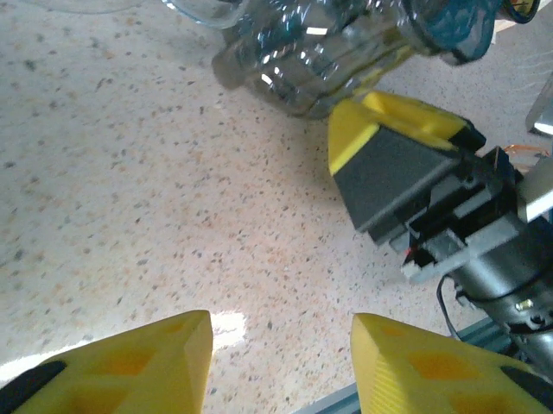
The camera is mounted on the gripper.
Q: Which one is closer up, pixel (149, 122) or pixel (22, 247)?
A: Pixel (22, 247).
Q: How far does the carafe located at (320, 52) lie from the point of view of this shot?
A: 15.9 cm.
Q: In this picture, how far from the camera is pixel (376, 254)?
A: 27.1 cm.
Q: Looking at this photo, is pixel (374, 57) or pixel (194, 373) farther from where the picture was taken?
A: Pixel (374, 57).
Q: I'd like the distance from the camera to pixel (75, 280).
A: 14.2 cm.
